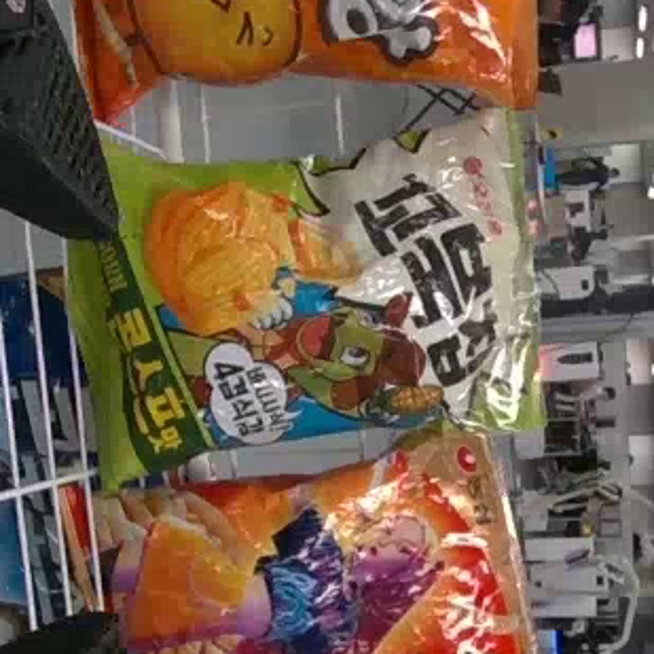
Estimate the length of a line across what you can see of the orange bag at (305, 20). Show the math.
Actual span ≈ 21.7 cm
Opposite edges: (79, 20), (534, 20)
Span in the image = 534 - 79 = 455 px
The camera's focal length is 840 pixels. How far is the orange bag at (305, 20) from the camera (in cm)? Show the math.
Distance = focal length * actual span / span in the image = 840 * 21.7 / 455 = 40.1 cm
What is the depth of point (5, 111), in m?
0.125
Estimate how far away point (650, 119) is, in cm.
601.3
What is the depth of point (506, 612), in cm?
43.4
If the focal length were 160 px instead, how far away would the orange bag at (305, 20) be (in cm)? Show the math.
Distance = focal length * actual span / span in the image = 160 * 21.7 / 455 = 7.6 cm
